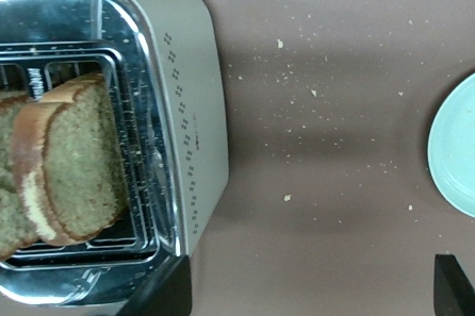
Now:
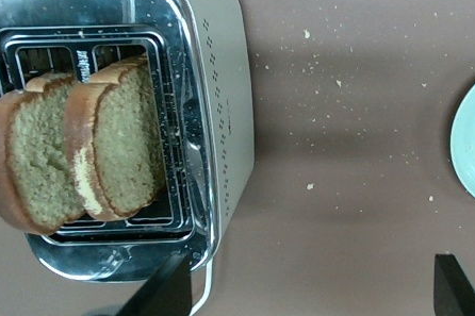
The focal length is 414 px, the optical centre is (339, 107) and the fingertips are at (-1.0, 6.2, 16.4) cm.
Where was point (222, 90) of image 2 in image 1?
[187, 105]
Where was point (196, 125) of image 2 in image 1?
[157, 143]
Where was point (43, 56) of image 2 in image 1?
out of view
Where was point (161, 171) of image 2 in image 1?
[124, 190]
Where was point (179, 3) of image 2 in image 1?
[136, 18]
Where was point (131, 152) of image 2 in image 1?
[89, 172]
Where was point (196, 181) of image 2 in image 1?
[160, 200]
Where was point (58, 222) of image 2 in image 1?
[11, 248]
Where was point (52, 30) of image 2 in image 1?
[2, 47]
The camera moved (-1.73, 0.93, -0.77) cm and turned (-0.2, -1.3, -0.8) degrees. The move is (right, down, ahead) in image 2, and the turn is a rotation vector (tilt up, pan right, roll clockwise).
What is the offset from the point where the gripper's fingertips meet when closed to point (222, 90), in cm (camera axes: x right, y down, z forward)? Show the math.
Match in image 1: (187, 105)
Lens distortion: small
Corrected for the turn = (187, 105) rotated by (0.2, 1.3, 0.8) degrees = (198, 102)
Shift in x = 198 - 222 = -24 px
Pixels from centre = 198 - 339 = -141 px
Depth = (focal length * move right - pixels from centre * move ahead) / shift = (414 * (-1.73) - (-141) * (-0.77)) / (-24) = (-716.22 - 108.57) / (-24) = -824.79 / (-24) = 34.4 cm
Right of the camera = (x - centre x) * depth / focal length = (222 - 339) * 34.4 / 414 = -9.7 cm
Down from the camera = (y - centre y) * depth / focal length = (90 - 107) * 34.4 / 414 = -1.4 cm
Offset = (right, down, depth) - fingertips = (-9.7, -1.4, 34.4) - (-1.0, 6.2, 16.4) = (-8.7, -7.6, 18.0) cm
Between the fingers? no
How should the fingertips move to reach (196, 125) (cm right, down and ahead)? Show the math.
Match in image 1: (157, 143)
Lens distortion: small
Corrected for the turn = (157, 143) rotated by (0.2, 1.3, 0.8) degrees = (168, 139)
Shift in x = 168 - 196 = -28 px
Pixels from centre = 168 - 339 = -171 px
Depth = (focal length * move right - pixels from centre * move ahead) / shift = (414 * (-1.73) - (-171) * (-0.77)) / (-28) = (-716.22 - 131.67) / (-28) = -847.89 / (-28) = 30.3 cm
Right of the camera = (x - centre x) * depth / focal length = (196 - 339) * 30.3 / 414 = -10.5 cm
Down from the camera = (y - centre y) * depth / focal length = (125 - 107) * 30.3 / 414 = 1.3 cm
Offset = (right, down, depth) - fingertips = (-10.5, 1.3, 30.3) - (-1.0, 6.2, 16.4) = (-9.5, -4.9, 13.9) cm
Between the fingers? no
